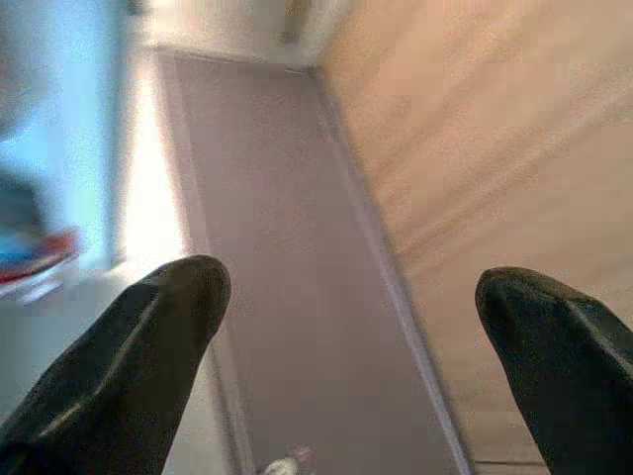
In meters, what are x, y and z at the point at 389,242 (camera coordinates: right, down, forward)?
(0.170, 0.024, 0.942)

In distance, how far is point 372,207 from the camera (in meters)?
0.98

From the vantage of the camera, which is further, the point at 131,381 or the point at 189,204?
the point at 189,204

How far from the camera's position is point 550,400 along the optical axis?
0.247 feet

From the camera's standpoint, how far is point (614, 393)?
0.201ft

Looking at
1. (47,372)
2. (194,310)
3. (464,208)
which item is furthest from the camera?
(464,208)

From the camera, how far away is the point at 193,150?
0.84 meters

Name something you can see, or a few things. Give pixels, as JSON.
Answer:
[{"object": "wooden panel", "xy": [495, 130]}]

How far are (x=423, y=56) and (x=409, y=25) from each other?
79 mm

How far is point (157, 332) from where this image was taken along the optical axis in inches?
2.70

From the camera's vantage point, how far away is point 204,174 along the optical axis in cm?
82.9

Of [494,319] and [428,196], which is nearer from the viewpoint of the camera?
[494,319]

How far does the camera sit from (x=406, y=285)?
2.980 feet

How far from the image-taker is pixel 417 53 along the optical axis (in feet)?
2.67

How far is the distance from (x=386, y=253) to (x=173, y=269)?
34.99 inches

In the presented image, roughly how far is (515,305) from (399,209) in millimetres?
831

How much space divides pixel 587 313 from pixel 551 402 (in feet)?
0.07

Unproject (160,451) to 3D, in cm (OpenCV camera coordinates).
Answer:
(-2.8, 3.9, 7.1)
